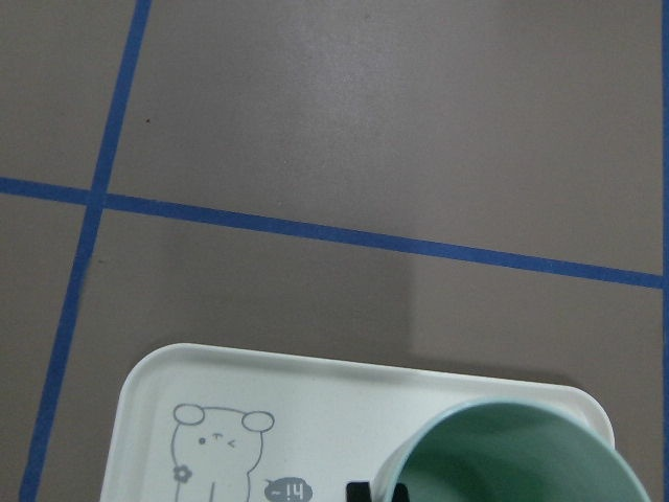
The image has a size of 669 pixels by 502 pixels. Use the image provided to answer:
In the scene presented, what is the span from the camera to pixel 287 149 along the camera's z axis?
12.92 inches

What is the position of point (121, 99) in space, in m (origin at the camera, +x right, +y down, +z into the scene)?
(-0.141, -0.099, 0.318)

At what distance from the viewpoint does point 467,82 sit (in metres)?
0.354

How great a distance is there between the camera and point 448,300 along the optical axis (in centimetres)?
32.7

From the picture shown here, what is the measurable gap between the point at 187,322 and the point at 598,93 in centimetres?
34.3

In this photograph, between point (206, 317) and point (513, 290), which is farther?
point (513, 290)

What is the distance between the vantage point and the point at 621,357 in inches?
13.24

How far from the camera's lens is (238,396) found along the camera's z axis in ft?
0.971

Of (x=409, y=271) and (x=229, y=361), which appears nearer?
(x=229, y=361)

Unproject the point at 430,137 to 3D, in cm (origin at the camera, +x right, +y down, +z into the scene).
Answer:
(6.8, -8.0, 34.3)

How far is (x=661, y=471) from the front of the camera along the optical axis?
327 mm

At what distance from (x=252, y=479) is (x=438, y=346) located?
14.3 cm

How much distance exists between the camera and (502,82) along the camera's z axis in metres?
0.358

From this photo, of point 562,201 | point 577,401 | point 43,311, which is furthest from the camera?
point 562,201

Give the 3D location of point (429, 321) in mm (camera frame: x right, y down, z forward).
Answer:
(63, 48, 322)

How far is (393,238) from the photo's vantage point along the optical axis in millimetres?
328

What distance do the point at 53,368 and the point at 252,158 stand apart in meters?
0.178

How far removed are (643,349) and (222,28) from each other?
37.2 cm

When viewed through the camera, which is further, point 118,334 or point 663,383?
point 663,383

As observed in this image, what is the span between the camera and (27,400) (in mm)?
283

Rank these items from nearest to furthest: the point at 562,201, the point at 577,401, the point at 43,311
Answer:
the point at 43,311
the point at 577,401
the point at 562,201

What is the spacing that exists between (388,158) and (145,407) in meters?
0.223

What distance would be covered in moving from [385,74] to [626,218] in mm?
206
